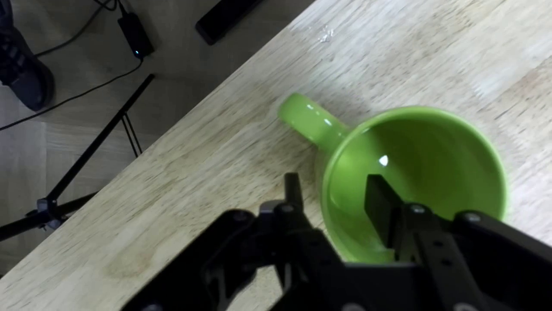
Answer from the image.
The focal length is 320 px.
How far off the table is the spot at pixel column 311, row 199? 0 mm
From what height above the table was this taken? 245 mm
